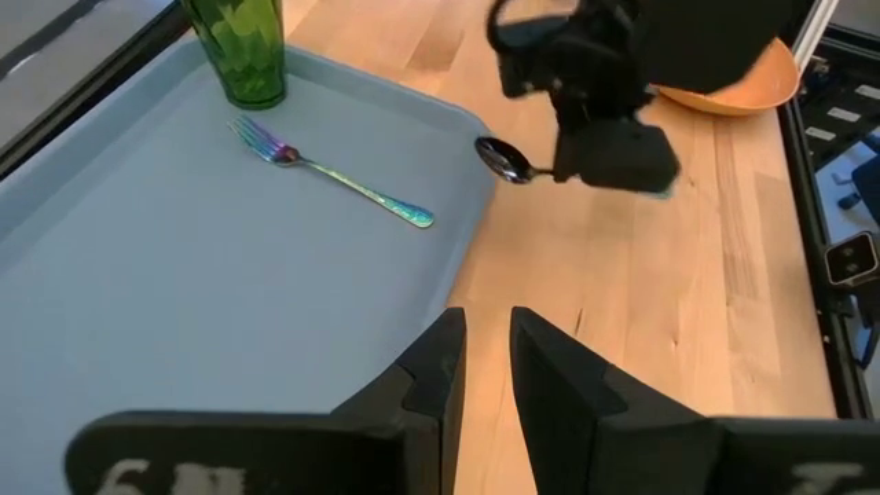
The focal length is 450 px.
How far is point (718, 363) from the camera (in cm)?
38.7
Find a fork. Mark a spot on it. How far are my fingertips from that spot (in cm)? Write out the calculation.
Where the fingertips would meet: at (485, 329), depth ≈ 11.0 cm
Fork: at (272, 150), depth ≈ 42.6 cm
Ahead = object depth - fingertip depth = 42.6 - 11.0 = 31.6 cm
Right of the fingertips ≈ -17.4 cm
Down from the fingertips ≈ -11.6 cm
Distance = √(ahead² + right² + down²) = √(31.6² + (-17.4)² + (-11.6)²) = 37.9 cm
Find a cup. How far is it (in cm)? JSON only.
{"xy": [237, 25], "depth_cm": 38.2}
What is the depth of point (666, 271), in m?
0.43
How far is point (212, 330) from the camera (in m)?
0.33
